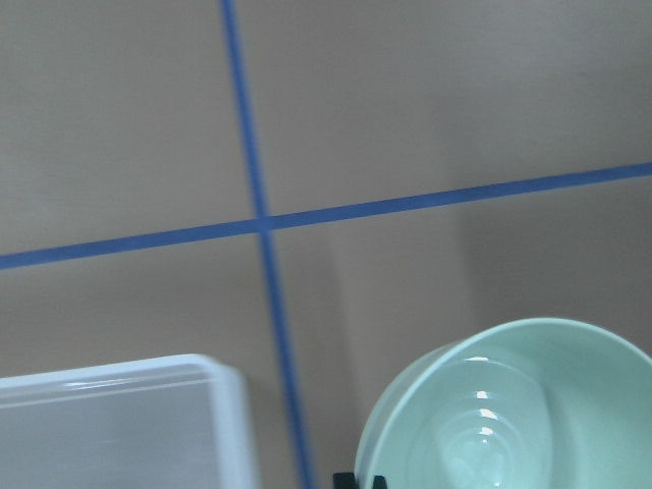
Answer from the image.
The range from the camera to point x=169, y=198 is 33.3cm.
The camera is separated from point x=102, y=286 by 32.0cm.
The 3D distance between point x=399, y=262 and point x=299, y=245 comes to 7.1cm.
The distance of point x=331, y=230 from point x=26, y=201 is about 21.4cm.
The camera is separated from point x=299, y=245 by 32.8cm.
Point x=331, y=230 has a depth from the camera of 33.1cm.
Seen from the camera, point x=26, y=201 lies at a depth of 33.0cm.
